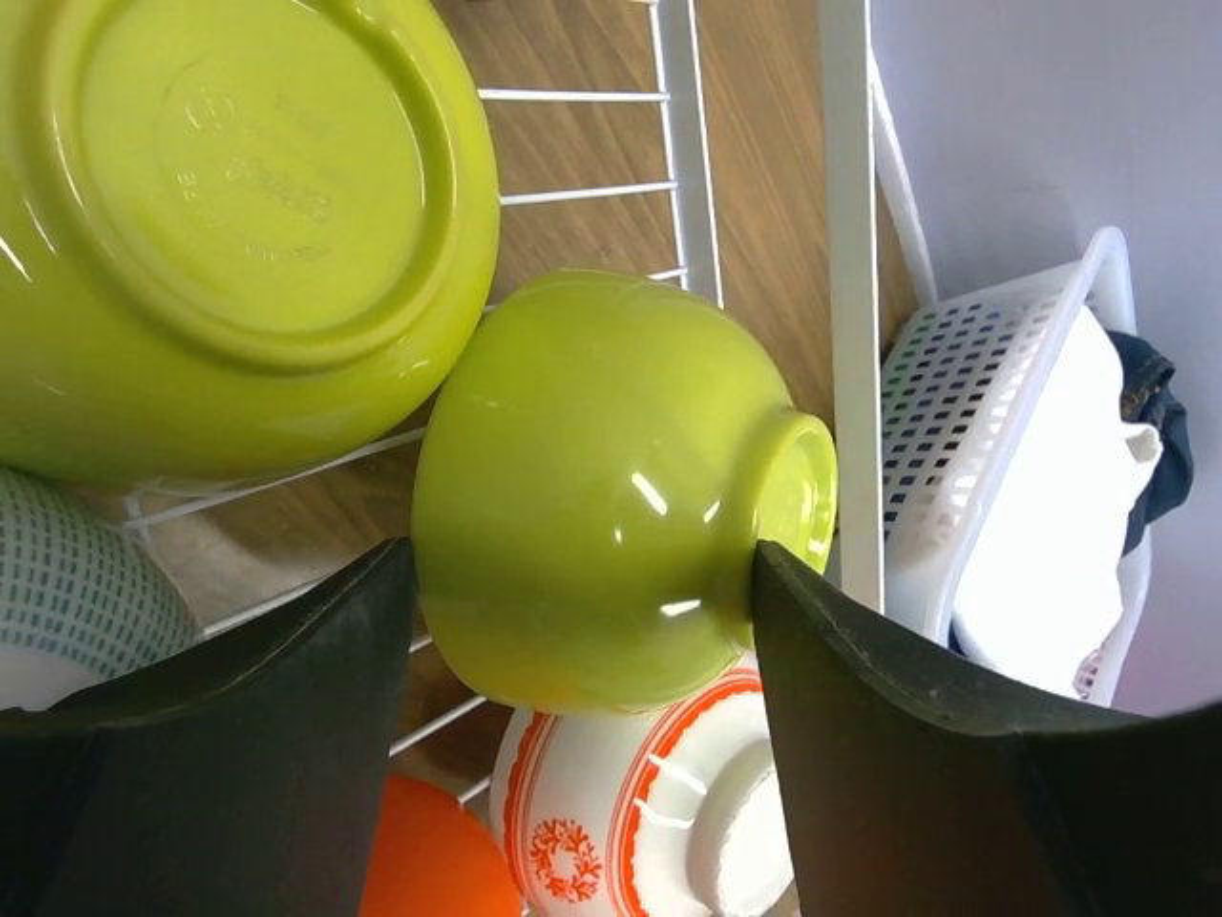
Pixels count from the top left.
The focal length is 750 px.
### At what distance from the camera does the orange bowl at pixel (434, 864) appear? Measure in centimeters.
17.2 centimeters

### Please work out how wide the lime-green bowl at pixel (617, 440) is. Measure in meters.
0.093 meters

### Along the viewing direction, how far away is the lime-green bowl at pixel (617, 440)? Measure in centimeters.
13.9 centimeters

